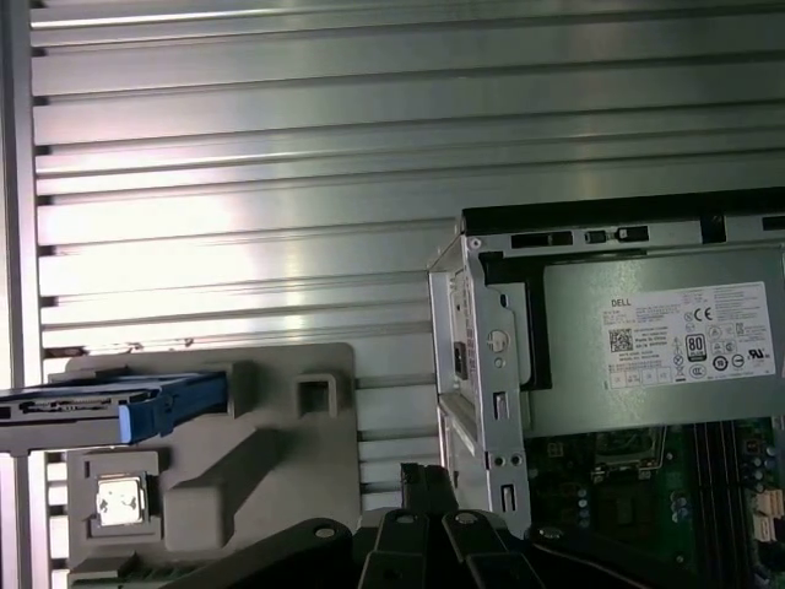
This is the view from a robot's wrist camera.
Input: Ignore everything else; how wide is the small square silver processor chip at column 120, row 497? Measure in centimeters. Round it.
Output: Approx. 3 cm.
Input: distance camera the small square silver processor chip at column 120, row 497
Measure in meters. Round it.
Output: Approx. 0.35 m.
